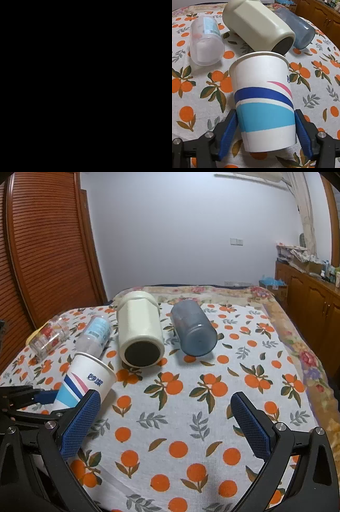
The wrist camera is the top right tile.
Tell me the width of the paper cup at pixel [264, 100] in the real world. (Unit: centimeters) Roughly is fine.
Best guess: 5 cm.
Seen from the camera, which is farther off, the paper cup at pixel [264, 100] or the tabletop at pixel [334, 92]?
The tabletop is the farther one.
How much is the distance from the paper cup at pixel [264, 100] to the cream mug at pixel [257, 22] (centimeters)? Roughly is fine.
It comes to 13 cm.
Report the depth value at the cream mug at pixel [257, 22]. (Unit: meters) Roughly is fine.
Looks like 0.16 m.
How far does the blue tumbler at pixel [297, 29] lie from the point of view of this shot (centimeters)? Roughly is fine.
Depth: 22 cm.
